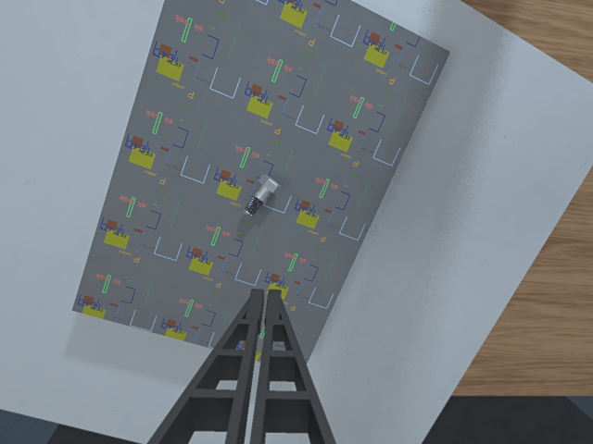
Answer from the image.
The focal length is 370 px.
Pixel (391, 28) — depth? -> ~8.6 in.
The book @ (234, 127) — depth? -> ~8.7 in.
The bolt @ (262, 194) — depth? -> ~8.8 in.
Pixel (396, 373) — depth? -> ~12.3 in.
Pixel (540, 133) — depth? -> ~10.7 in.
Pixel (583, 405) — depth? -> ~60.3 in.
